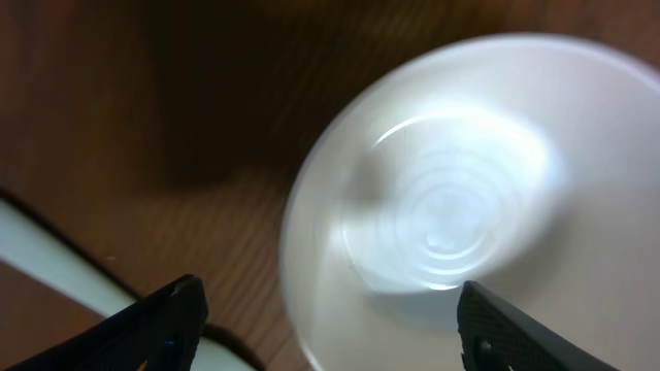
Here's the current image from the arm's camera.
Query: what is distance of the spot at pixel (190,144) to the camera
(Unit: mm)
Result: 137 mm
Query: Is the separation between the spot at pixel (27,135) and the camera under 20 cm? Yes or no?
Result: yes
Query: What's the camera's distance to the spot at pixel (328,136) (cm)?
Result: 13.4 cm
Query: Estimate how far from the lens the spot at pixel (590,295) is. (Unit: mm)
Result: 139 mm
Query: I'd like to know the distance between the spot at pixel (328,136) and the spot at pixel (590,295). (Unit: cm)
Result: 12.8 cm
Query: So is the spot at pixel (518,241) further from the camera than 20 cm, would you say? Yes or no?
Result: no
